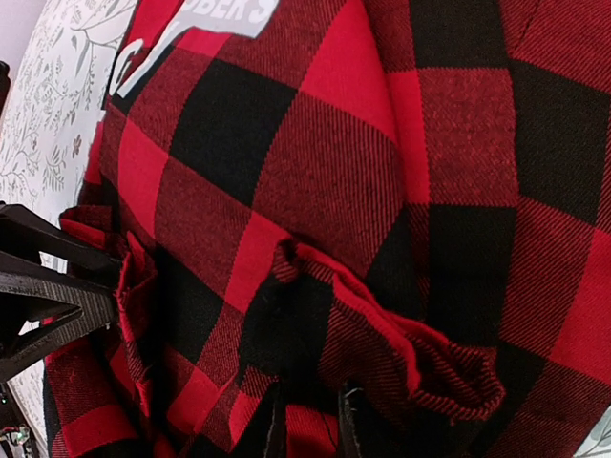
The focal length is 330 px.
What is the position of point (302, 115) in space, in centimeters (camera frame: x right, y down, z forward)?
(-0.1, -2.9, 8.1)

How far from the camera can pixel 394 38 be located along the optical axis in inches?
3.28

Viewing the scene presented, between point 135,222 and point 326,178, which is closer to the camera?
point 326,178

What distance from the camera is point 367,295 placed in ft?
0.247

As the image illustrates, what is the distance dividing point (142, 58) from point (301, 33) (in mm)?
103

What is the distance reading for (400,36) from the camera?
0.082 meters

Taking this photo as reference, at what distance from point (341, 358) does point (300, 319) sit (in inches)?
0.61

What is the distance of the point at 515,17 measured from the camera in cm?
6.8

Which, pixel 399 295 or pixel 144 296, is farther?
pixel 144 296

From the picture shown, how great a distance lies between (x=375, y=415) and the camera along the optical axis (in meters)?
0.068

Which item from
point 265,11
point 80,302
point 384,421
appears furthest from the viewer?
point 80,302

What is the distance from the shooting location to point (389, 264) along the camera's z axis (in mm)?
75

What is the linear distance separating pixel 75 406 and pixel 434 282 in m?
0.155

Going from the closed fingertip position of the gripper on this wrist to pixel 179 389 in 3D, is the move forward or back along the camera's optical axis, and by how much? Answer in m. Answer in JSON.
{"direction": "forward", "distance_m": 0.023}

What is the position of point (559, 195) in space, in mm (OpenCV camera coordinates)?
(66, -8, 67)

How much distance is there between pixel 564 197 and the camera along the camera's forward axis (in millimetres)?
67

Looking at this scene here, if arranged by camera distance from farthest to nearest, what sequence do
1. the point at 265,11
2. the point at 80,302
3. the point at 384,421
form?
the point at 80,302, the point at 265,11, the point at 384,421

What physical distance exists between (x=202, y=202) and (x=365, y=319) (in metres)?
0.063

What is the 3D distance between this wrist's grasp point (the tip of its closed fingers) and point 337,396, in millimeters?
15

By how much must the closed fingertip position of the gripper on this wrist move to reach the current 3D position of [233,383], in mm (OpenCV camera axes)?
(-26, 0, 6)

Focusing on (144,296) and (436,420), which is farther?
(144,296)

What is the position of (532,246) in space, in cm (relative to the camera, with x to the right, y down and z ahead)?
(5.8, 0.5, 7.1)

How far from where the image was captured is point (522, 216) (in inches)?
2.80

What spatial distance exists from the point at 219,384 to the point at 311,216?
0.231 ft

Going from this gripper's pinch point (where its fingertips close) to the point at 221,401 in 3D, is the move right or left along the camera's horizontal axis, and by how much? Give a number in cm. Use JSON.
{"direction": "left", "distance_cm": 3.2}

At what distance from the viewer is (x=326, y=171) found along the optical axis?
79 millimetres
